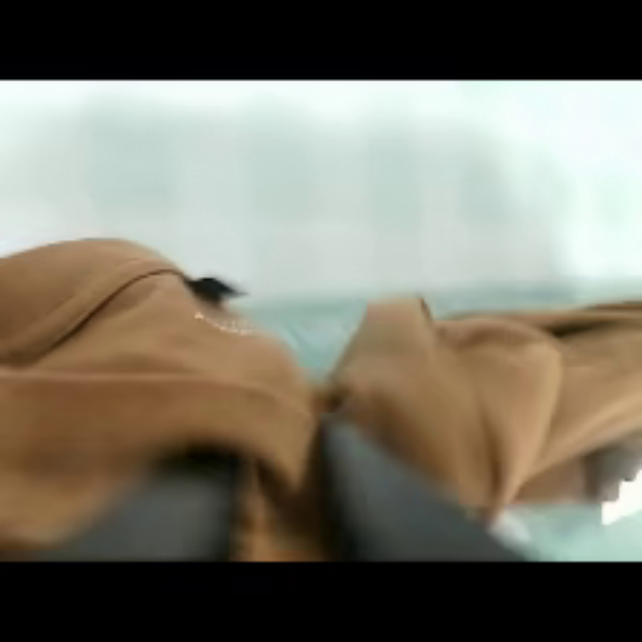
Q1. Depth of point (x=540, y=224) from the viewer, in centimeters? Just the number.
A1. 45.7

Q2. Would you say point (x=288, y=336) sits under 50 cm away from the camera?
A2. yes

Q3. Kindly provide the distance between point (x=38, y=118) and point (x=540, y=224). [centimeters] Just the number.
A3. 32.4

